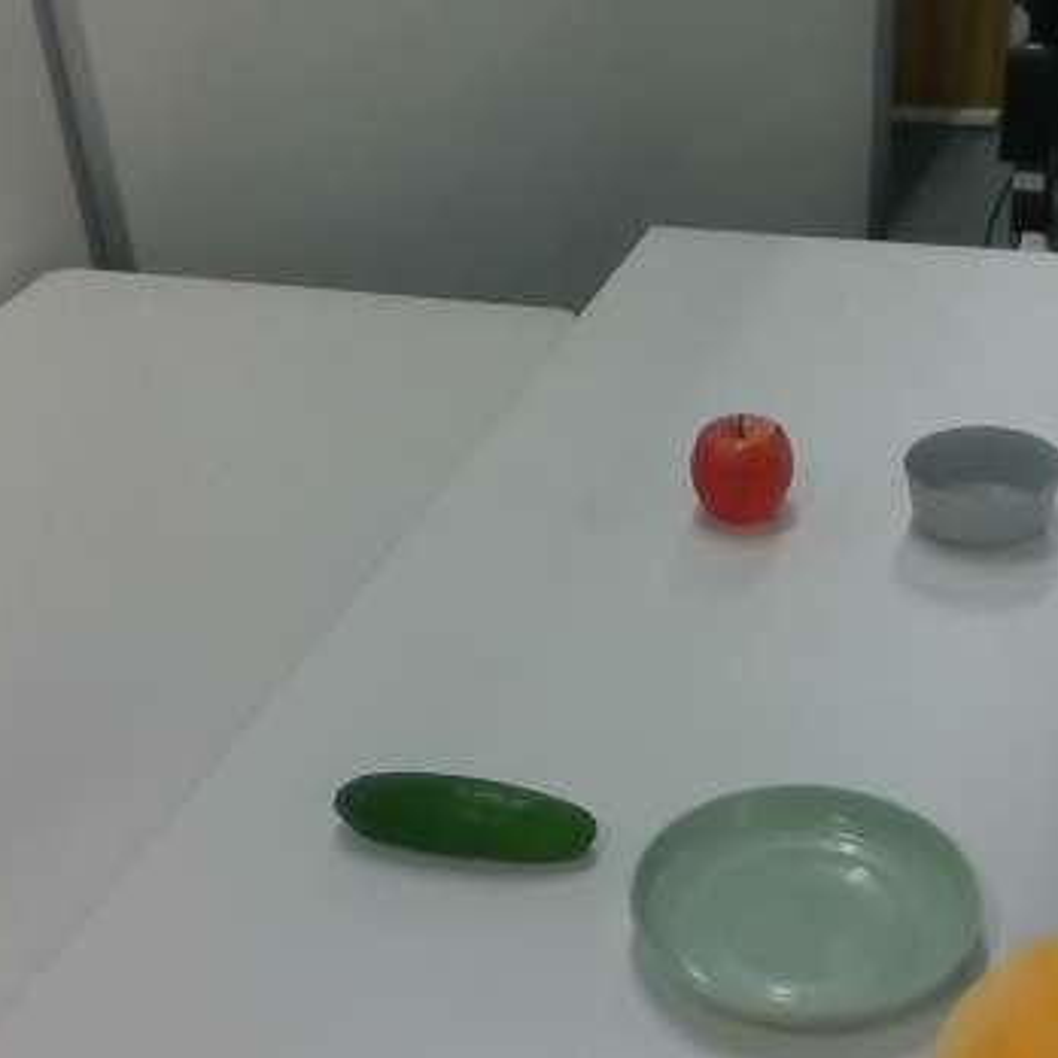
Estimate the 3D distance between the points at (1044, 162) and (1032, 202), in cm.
3.4
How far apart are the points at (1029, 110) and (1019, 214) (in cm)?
6.3
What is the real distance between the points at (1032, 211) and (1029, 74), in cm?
7.8
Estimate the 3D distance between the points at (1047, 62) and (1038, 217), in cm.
8.7
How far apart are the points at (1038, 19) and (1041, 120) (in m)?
0.06
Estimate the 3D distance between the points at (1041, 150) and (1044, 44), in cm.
5.7
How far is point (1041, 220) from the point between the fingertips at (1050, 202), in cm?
5.1
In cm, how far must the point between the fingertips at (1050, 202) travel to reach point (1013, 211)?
5.1
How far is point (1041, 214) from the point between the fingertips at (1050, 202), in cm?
5.2
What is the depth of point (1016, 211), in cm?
101.2
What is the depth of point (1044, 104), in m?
0.96
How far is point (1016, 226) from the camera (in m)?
1.02
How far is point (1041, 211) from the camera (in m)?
1.01
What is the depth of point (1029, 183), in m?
1.01
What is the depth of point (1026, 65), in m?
0.96
